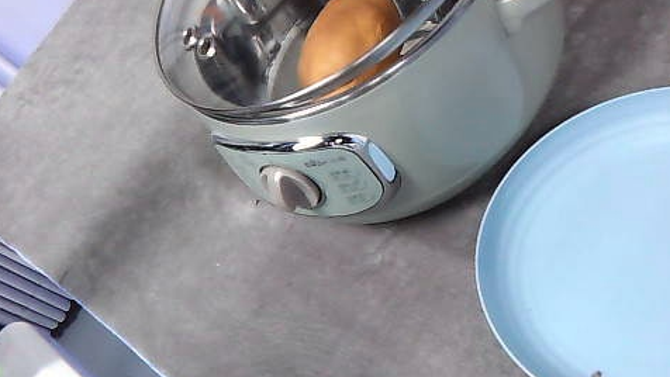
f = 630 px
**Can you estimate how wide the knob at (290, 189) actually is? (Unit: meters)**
0.039 meters

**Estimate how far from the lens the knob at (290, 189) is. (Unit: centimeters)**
38.0 centimeters

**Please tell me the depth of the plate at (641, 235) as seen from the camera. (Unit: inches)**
14.3 inches

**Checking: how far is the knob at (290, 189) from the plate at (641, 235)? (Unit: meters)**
0.205 meters

